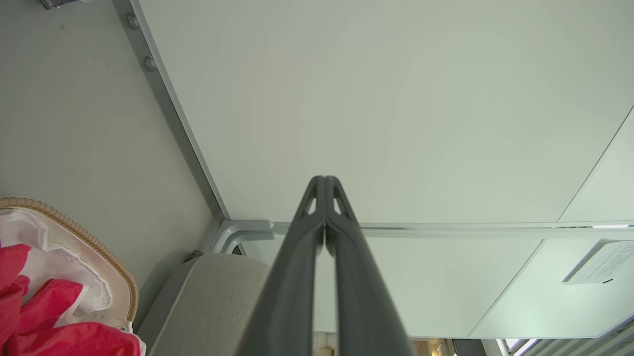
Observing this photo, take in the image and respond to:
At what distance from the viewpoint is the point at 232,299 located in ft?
2.049

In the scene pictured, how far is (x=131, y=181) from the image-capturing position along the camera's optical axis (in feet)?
1.956

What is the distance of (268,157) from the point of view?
2.425ft

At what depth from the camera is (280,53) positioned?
570 mm

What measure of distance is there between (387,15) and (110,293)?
2.497ft

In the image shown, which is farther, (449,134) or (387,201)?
(387,201)

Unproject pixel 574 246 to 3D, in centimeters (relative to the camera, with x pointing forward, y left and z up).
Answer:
(79.6, -90.2, -20.8)

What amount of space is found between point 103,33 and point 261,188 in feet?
1.825

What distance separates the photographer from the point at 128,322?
420 mm

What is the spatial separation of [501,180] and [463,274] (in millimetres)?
455

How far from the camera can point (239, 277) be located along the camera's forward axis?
694mm

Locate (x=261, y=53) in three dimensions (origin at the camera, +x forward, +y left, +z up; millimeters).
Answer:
(574, 134, 325)

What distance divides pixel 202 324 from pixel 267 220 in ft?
1.302

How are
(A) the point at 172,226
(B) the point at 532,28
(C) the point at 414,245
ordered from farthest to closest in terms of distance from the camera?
(C) the point at 414,245
(A) the point at 172,226
(B) the point at 532,28

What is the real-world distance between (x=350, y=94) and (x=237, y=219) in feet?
1.974

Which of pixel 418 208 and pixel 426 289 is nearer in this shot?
pixel 418 208

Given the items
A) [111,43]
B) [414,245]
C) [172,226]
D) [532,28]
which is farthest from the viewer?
[414,245]

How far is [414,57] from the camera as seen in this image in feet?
1.761

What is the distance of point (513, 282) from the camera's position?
3.059 ft

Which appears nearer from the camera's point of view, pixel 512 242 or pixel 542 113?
pixel 542 113

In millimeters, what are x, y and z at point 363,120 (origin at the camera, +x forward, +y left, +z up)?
(638, -123, 180)

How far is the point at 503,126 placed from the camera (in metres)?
0.596

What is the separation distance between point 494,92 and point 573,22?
19.1 centimetres
